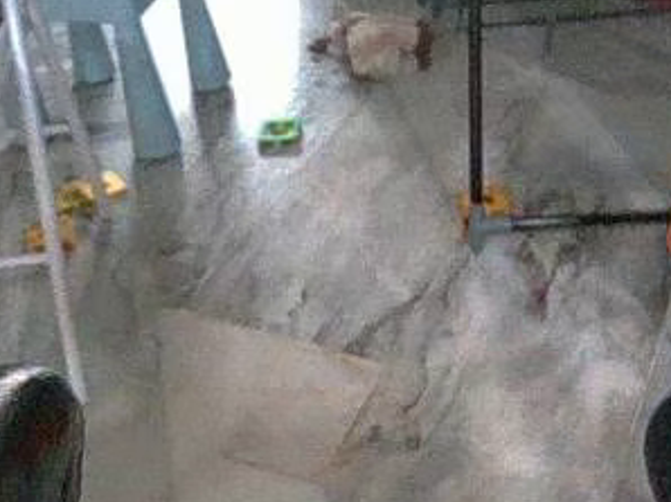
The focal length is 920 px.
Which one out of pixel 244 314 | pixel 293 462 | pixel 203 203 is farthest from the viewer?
pixel 203 203

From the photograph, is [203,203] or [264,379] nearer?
[264,379]

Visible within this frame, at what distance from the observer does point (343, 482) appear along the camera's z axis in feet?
3.235

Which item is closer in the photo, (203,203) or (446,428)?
(446,428)

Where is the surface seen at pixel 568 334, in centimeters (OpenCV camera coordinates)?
(29.1, 10.5, 114.7)

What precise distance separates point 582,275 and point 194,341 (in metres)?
0.522

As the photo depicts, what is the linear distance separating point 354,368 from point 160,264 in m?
0.359

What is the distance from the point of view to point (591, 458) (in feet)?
3.242

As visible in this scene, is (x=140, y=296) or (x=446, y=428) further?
(x=140, y=296)

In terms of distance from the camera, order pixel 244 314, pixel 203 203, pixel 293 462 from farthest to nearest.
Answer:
pixel 203 203
pixel 244 314
pixel 293 462

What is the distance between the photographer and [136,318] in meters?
1.227

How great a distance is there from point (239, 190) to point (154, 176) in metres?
0.155

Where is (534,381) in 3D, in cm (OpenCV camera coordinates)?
(23.7, 15.6, 108.6)

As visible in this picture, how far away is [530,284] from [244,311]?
1.255 ft

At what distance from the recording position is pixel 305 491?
0.978 m

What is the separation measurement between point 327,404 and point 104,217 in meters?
0.544

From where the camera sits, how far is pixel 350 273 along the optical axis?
1.278m

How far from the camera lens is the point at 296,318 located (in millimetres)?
1206

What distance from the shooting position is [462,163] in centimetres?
147.9

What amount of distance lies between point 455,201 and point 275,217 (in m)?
0.271

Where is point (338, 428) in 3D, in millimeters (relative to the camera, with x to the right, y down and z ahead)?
(4, 206, 1047)

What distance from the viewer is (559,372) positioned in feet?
3.597

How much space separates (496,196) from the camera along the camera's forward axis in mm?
1357
